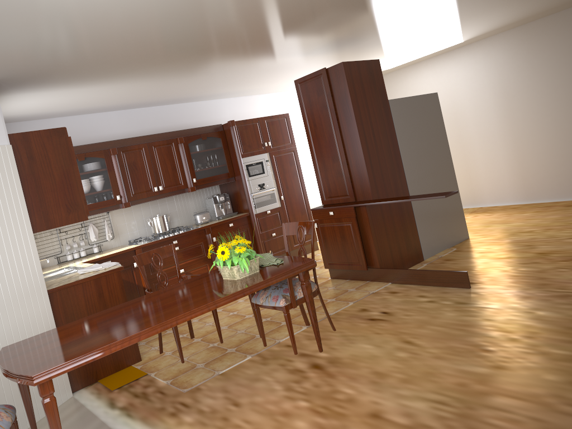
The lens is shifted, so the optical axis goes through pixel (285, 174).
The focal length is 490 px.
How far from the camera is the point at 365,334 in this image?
143 inches

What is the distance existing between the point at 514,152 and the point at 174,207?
4857mm

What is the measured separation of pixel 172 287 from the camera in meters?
3.07

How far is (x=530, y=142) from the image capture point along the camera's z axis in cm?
692

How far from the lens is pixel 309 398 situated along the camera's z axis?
2863 millimetres

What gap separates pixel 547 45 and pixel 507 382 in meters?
5.36

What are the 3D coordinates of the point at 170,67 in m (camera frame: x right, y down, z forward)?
(-1.07, -0.99, 4.57)

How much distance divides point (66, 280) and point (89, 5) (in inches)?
93.1

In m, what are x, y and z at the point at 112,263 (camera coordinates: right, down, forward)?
(-1.51, 0.77, 4.30)

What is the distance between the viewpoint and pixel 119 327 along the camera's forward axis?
2414 millimetres

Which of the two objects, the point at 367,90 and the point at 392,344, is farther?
the point at 367,90

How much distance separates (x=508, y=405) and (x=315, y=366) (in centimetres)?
128

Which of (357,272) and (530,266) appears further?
(357,272)

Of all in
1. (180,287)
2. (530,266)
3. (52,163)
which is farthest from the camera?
(530,266)

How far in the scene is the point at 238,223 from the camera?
636 centimetres

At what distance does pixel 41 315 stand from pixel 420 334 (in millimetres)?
2733

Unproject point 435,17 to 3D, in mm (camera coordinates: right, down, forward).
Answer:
(1509, -1595, 4987)

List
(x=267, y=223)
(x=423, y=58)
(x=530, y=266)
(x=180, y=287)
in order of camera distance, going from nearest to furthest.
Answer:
(x=180, y=287)
(x=530, y=266)
(x=267, y=223)
(x=423, y=58)

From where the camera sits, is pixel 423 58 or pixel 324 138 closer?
pixel 324 138

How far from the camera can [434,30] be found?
18.6 feet

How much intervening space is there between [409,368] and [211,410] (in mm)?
1217

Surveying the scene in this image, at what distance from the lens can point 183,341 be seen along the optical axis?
440cm

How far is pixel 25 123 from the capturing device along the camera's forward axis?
216 inches
